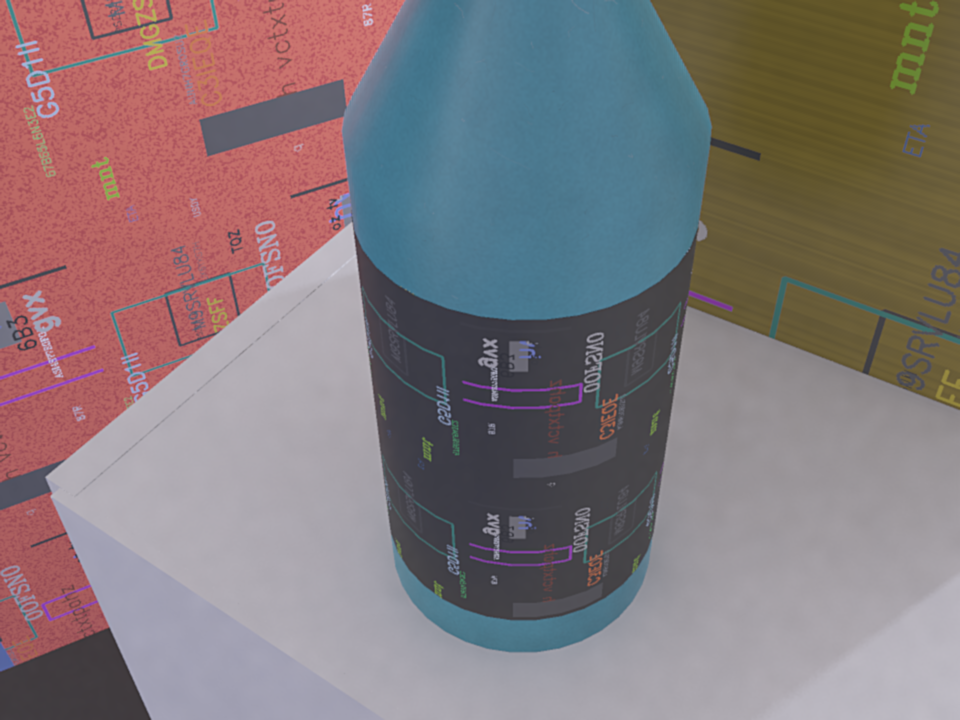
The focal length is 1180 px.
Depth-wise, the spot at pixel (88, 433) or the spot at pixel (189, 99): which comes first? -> The spot at pixel (189, 99).
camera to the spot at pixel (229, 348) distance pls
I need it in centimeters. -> 37.0 centimeters.
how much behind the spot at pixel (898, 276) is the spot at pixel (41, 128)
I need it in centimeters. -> 45.0 centimeters.
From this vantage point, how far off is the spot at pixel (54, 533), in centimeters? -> 102.6 centimeters.
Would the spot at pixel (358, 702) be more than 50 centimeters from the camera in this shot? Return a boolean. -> False
